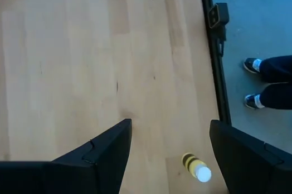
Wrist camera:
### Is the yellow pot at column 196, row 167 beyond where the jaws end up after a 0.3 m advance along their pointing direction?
no

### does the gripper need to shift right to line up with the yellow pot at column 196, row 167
yes

